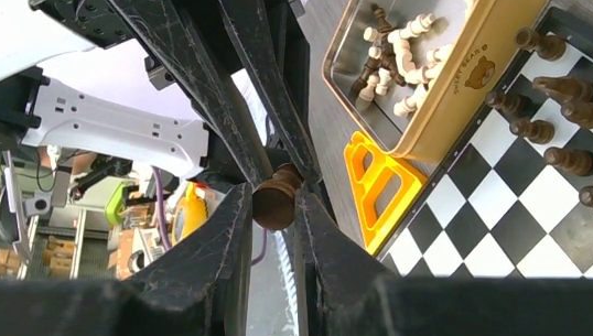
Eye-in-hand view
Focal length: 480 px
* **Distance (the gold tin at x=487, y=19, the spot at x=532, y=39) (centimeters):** 4.8
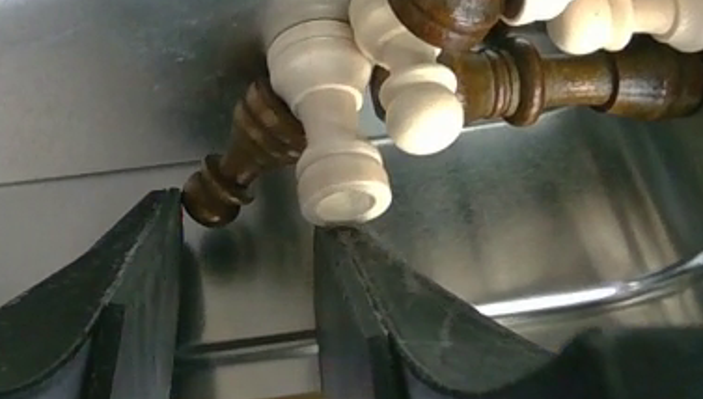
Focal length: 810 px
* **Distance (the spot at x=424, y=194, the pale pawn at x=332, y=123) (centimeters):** 3.7
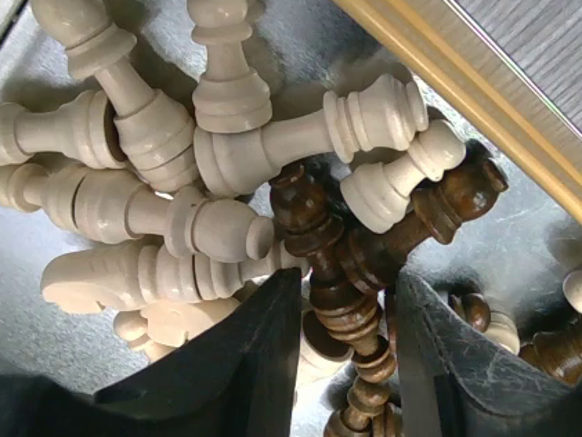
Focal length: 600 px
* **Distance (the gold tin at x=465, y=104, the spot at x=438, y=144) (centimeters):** 4.6
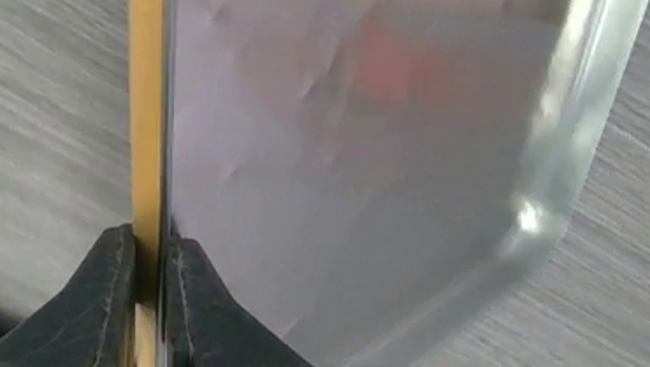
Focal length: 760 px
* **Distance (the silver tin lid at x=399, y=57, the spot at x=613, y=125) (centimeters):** 12.7
